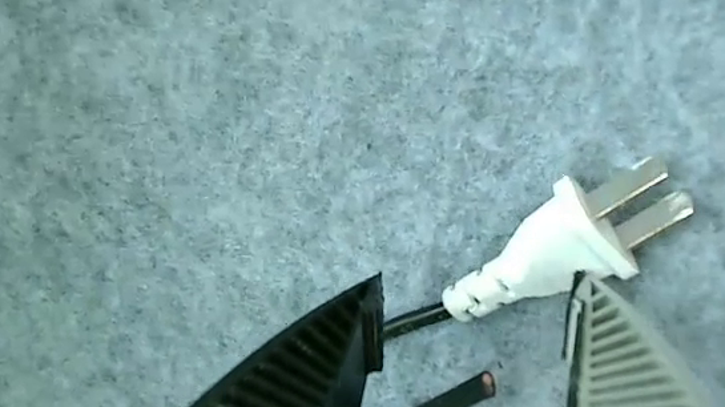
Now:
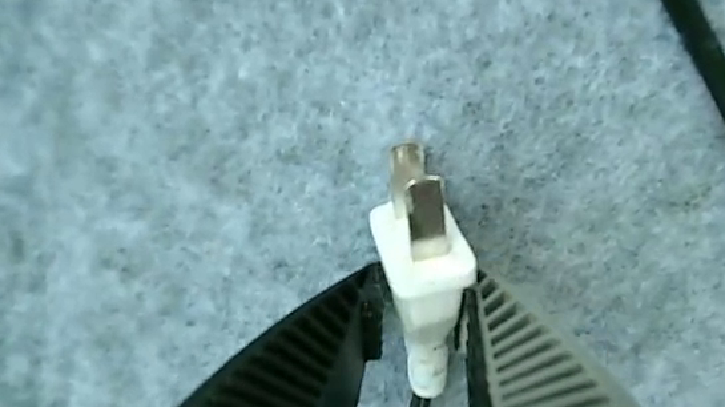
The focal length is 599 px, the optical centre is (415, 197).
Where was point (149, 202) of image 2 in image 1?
[627, 122]
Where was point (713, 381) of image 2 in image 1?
out of view
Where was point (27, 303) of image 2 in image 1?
[488, 185]
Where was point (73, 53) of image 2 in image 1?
out of view
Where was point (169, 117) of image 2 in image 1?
[681, 48]
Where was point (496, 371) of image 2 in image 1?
on the gripper
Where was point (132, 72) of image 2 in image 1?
[670, 2]
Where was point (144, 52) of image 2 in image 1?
out of view
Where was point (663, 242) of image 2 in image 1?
out of view
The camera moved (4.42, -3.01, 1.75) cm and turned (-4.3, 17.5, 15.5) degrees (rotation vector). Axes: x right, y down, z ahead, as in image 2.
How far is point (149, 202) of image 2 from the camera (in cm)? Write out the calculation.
Same point in image 1: (627, 122)
Lens distortion: small
Without the rotation = (627, 122) rotated by (4.3, -17.5, -15.5) degrees = (407, 53)
Parallax in x = 407 - 149 = 258 px
Pixels from centre = 407 - 415 = -8 px
Depth = (focal length × move right - pixels from centre × move ahead) / parallax = (599 × 4.42 - (-8) × 1.75) / 258 = (2647.58 - (-14)) / 258 = 2661.58 / 258 = 10.3 cm
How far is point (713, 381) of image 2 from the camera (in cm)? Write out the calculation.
Same point in image 1: out of view, so can't triangulate
Depth by eye ≈ 15.3 cm
